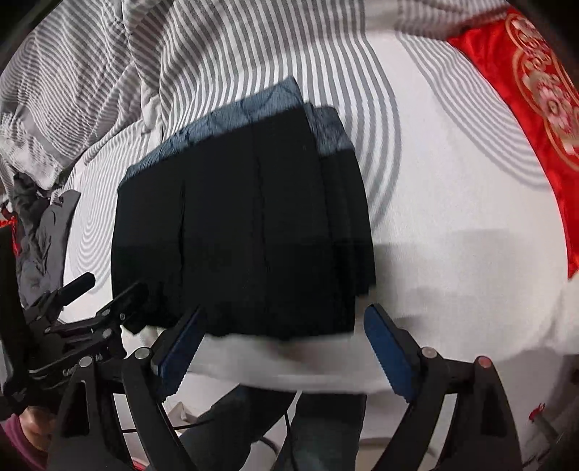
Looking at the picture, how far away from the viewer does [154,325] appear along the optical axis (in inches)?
6.97

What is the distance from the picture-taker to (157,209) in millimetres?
178

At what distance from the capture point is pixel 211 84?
0.27 metres

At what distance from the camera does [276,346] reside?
196 millimetres

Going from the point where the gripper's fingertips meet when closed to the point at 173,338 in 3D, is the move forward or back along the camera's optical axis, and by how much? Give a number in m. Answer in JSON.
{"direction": "back", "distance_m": 0.051}

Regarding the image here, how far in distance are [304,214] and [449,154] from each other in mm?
177

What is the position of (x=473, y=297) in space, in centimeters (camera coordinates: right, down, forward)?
(17.6, 4.7, 15.0)

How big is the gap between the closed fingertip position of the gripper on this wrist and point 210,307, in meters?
0.06

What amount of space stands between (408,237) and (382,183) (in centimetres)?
5.6

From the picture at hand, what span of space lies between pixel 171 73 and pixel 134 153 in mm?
166

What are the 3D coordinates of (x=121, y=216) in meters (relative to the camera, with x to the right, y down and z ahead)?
(-0.187, -0.035, 0.202)

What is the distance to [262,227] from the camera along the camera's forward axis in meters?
0.14

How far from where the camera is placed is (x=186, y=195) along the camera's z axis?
6.58 inches

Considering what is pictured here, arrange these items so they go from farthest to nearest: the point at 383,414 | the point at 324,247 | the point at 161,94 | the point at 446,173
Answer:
the point at 383,414 > the point at 161,94 > the point at 446,173 > the point at 324,247

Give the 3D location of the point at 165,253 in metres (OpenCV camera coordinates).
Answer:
(-0.102, 0.005, 0.171)

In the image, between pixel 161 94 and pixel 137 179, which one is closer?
pixel 137 179

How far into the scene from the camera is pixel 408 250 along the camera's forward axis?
177mm

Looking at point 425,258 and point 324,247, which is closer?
point 324,247

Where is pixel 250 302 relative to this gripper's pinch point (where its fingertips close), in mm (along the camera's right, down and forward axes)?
(-23, -2, 7)

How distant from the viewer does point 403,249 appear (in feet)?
0.58

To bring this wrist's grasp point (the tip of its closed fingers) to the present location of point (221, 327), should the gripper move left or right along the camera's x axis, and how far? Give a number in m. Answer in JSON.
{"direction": "left", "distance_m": 0.046}

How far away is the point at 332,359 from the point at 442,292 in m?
0.12

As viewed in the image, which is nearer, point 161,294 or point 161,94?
point 161,294

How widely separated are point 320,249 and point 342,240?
0.064ft

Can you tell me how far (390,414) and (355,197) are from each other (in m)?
0.94

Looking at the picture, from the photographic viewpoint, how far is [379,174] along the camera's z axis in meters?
0.19

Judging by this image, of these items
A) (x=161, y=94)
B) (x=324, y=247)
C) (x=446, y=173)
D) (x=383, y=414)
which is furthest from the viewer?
(x=383, y=414)
